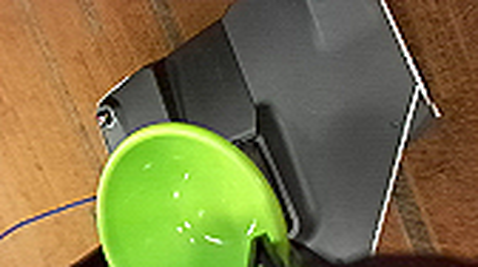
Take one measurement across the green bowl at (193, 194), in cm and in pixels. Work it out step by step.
True span ≈ 9.3 cm
Edge pixels: (98, 194), (274, 194)
Span in the image = 274 − 98 = 176 px
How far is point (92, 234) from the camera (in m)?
1.254
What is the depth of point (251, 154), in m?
0.401
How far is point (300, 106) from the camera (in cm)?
40.8
